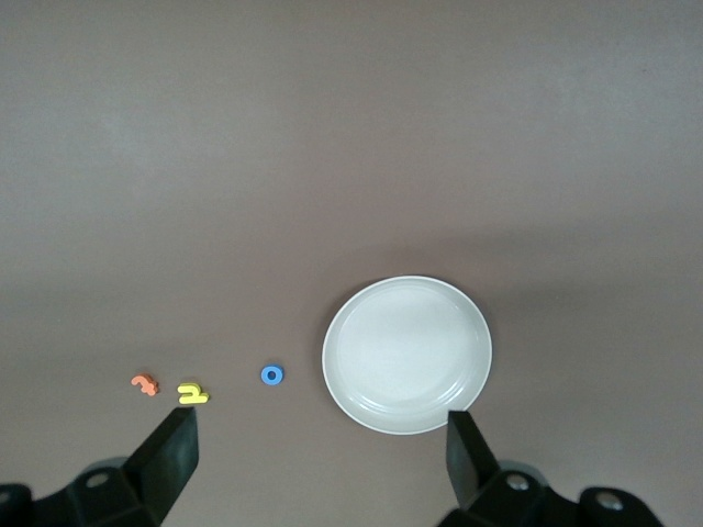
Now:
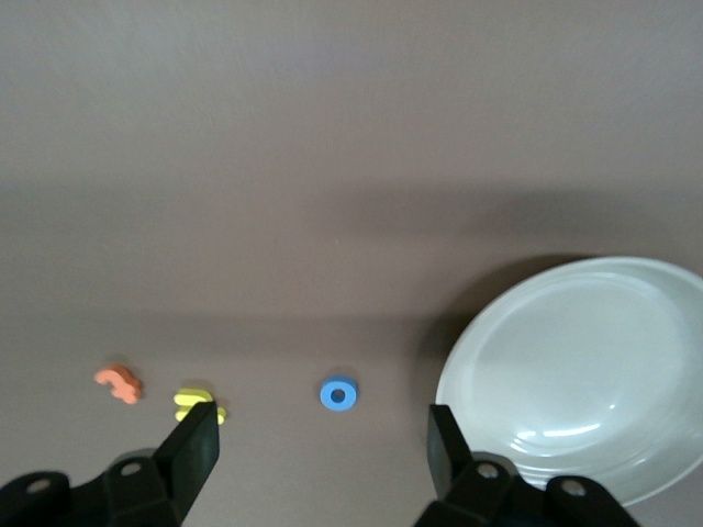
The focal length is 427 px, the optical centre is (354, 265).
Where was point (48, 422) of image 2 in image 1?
[103, 414]
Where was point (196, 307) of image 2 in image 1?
[185, 332]
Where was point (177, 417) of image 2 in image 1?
[180, 401]
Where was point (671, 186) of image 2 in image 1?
[429, 235]
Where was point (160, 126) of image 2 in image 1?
[158, 238]
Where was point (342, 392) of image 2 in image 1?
[273, 373]
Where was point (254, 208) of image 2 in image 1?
[211, 273]
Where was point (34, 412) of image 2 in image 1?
[95, 409]
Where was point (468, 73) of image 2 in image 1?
[309, 193]
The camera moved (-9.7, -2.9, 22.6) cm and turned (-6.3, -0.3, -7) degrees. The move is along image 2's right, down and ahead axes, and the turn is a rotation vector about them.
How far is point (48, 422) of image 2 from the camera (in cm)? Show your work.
In image 1: (103, 414)
Lens distortion: small
Corrected for the turn = (103, 414) rotated by (6.3, 0.3, 7) degrees = (100, 333)
Parallax in y = 333 − 422 = -89 px
Pixels from centre = 333 − 265 = 68 px
Depth = (focal length × move down − pixels from centre × move ahead) / parallax = (427 × (-2.9) − 68 × 22.6) / (-89) = (-1238.3 − 1536.8) / (-89) = -2775.1 / (-89) = 31.2 cm
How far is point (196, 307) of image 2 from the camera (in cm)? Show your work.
In image 1: (185, 332)
Lens distortion: small
Corrected for the turn = (185, 332) rotated by (6.3, 0.3, 7) degrees = (185, 264)
Parallax in y = 264 − 307 = -43 px
Pixels from centre = 264 − 265 = -1 px
Depth = (focal length × move down − pixels from centre × move ahead) / parallax = (427 × (-2.9) − (-1) × 22.6) / (-43) = (-1238.3 − (-22.6)) / (-43) = -1215.7 / (-43) = 28.3 cm
